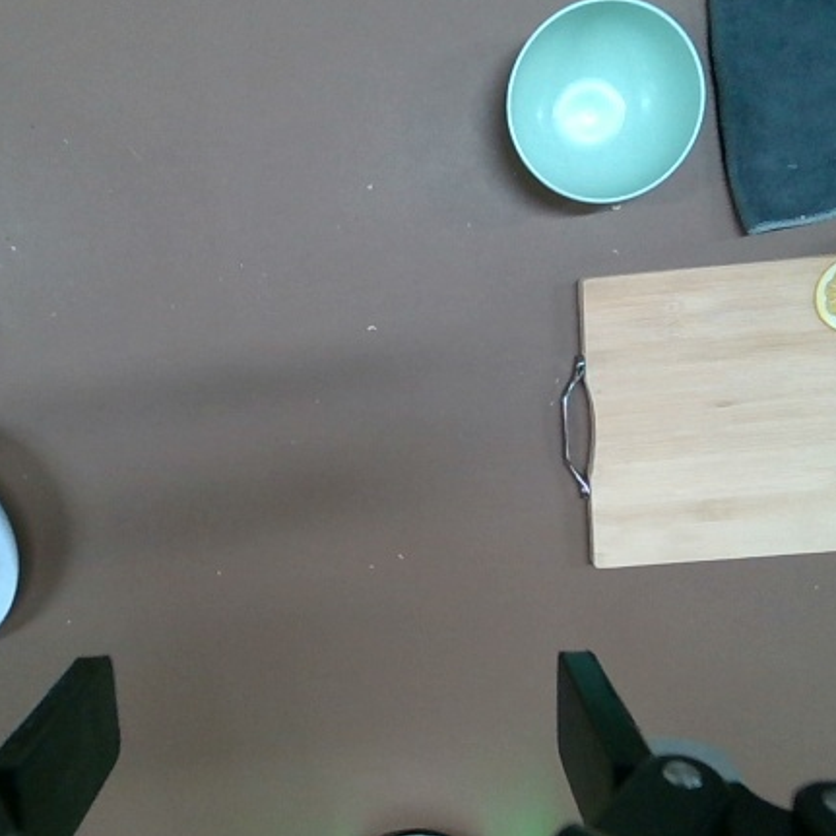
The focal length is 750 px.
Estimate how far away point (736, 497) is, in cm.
60.0
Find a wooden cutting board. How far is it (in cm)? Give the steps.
Pixel: (753, 412)
Edge pixels: (785, 261), (806, 551)
Span in pixels = sqrt((806 - 785)**2 + (551 - 261)**2) = 291 px
Physical span ~ 23.6 cm
Distance = focal length * physical span / span in pixels = 750 * 23.6 / 291 = 60.8 cm
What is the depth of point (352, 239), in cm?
58.0
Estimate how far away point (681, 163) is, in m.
0.56
